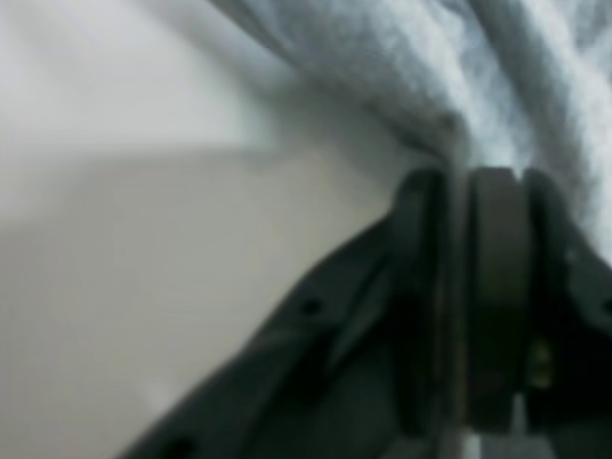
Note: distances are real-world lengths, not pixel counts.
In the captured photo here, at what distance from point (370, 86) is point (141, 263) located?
52 mm

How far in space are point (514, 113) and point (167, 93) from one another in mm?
66

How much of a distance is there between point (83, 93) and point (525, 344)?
0.292 ft

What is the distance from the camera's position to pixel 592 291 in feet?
0.262

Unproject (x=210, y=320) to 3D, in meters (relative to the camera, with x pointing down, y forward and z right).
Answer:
(0.017, 0.122, -0.016)

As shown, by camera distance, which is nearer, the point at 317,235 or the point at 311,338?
the point at 311,338

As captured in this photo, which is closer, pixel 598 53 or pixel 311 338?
pixel 311 338

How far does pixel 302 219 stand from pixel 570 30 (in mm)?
67

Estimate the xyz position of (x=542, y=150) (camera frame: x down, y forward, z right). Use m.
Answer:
(-0.016, 0.120, 0.048)

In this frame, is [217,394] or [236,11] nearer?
[217,394]

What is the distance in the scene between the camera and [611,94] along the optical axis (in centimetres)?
11.7

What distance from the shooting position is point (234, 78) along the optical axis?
0.124 meters

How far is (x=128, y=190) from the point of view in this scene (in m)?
0.124

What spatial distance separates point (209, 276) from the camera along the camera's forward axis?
122 mm

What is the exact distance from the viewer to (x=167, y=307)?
0.401 feet

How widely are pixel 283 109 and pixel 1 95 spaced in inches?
1.86

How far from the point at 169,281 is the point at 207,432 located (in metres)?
0.057

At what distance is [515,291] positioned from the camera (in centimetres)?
8.8

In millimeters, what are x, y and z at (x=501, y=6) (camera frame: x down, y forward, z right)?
(-44, 118, 38)

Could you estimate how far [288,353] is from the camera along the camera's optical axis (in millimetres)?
79

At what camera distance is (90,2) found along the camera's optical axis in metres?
0.125
